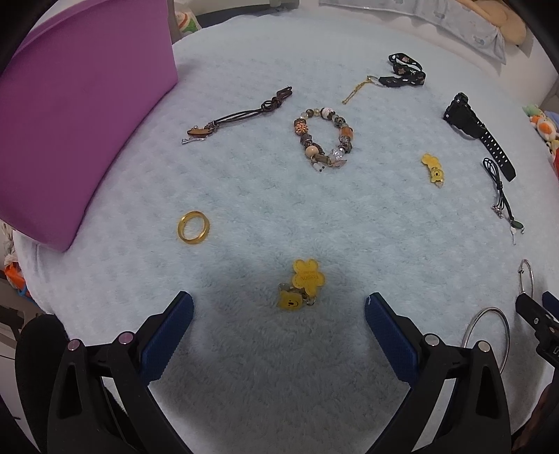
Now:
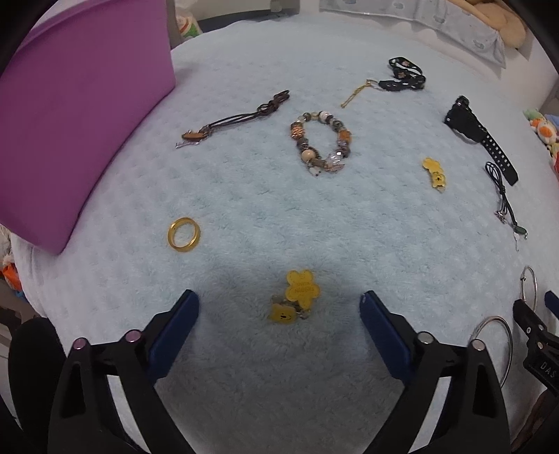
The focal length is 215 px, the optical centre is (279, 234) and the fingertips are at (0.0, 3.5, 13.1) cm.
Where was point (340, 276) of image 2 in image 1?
[343, 266]
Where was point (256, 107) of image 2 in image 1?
[259, 103]
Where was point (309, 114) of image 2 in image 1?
[312, 110]
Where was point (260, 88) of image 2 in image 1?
[263, 85]
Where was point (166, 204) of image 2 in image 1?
[175, 199]
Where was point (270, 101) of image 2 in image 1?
[274, 97]
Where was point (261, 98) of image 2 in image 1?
[264, 95]
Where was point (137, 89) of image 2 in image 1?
[141, 87]
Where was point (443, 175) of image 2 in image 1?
[441, 171]
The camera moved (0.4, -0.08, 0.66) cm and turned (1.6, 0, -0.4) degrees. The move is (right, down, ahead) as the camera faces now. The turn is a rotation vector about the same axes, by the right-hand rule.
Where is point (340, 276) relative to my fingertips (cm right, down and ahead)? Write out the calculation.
In image 1: (343, 266)
Lens distortion: small
Without the rotation = (343, 266) rotated by (-1.6, 0, 0.4) degrees = (343, 273)
Disparity in x = 343 - 340 = 3 px, too small to triangulate
Depth by eye ≈ 11.0 cm
Right of the camera ≈ 3.3 cm
Down from the camera ≈ 2.3 cm
Offset = (right, down, depth) - fingertips = (3.3, 2.3, 11.0) - (0.0, 3.5, 13.1) = (3.3, -1.2, -2.1) cm
Between the fingers? maybe
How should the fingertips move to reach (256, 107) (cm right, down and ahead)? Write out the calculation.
In image 1: (259, 103)
Lens distortion: too large to triangulate
Depth by eye ≈ 18.8 cm
Right of the camera ≈ -2.3 cm
Down from the camera ≈ -12.8 cm
Offset = (right, down, depth) - fingertips = (-2.3, -12.8, 18.8) - (0.0, 3.5, 13.1) = (-2.3, -16.3, 5.7) cm
Between the fingers? no
